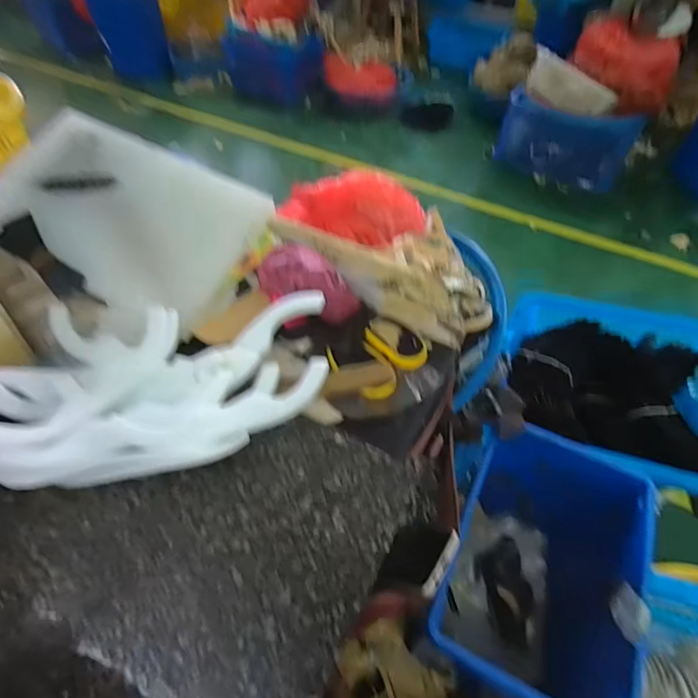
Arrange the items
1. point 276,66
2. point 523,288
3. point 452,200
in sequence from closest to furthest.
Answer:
1. point 523,288
2. point 452,200
3. point 276,66

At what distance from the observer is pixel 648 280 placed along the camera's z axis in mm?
1701

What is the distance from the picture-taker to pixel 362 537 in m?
0.38

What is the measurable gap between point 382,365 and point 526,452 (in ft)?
1.73

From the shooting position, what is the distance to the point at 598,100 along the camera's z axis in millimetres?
1667

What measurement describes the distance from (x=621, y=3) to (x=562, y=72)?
339 millimetres

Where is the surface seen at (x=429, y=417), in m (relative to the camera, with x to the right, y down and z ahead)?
(0.089, 0.076, 0.482)

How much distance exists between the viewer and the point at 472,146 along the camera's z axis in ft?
7.03

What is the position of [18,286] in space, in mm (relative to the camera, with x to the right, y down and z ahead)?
(-397, -75, 508)

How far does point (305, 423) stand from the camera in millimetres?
441

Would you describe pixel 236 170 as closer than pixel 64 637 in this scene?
No

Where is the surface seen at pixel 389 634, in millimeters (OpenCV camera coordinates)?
(85, 608, 924)

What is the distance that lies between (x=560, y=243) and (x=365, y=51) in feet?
4.93

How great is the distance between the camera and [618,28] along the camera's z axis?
5.496ft

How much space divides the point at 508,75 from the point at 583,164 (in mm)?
678

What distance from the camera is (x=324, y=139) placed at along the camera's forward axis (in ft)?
7.39

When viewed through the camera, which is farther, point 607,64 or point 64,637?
point 607,64

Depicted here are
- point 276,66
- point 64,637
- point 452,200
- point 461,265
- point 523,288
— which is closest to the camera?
point 64,637

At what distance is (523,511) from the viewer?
2.903 feet

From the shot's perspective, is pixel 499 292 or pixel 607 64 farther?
pixel 607 64

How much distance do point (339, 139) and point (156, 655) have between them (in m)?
2.32

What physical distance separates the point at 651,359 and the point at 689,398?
218 mm

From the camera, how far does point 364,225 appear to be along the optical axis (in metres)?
0.70
